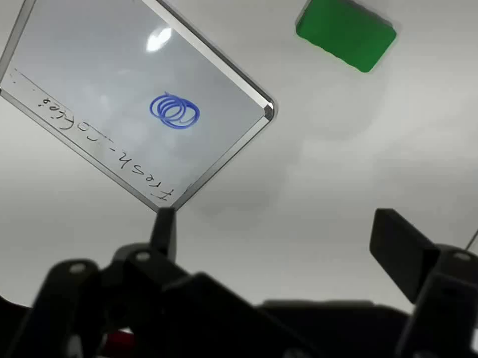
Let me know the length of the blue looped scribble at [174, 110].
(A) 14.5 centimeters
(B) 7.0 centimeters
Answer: B
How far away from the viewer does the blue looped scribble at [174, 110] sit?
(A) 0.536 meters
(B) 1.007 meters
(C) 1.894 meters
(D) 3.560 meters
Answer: A
